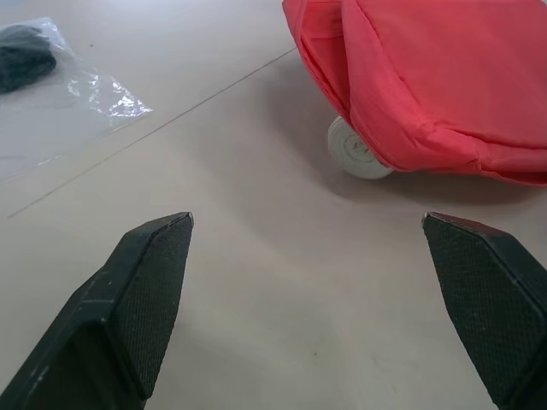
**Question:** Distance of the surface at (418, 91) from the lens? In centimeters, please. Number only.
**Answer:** 18.6

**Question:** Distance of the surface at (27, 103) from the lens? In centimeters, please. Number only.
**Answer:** 24.7

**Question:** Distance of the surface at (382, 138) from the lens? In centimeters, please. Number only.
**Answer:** 17.4

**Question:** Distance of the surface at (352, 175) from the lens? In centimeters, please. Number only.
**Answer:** 23.2

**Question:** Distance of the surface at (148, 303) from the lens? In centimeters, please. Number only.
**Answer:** 6.9

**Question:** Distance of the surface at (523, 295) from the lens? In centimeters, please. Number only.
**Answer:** 6.1

